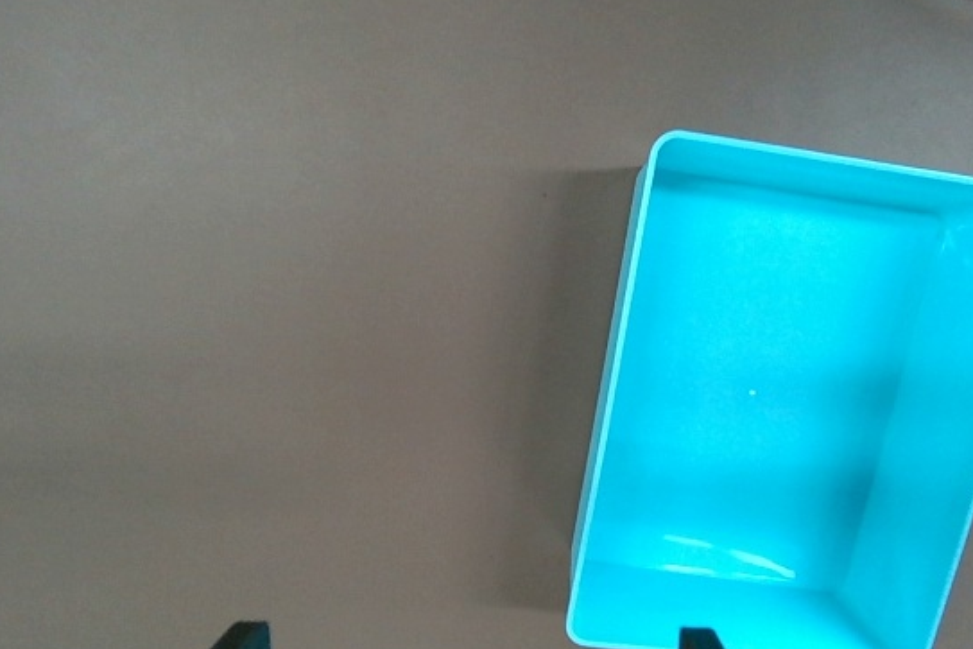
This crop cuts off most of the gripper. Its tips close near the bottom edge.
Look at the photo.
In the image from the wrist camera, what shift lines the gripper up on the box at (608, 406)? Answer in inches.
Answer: Right: 2.5 inches; up: 0.7 inches
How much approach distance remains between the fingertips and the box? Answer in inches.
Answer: Around 10.6 inches
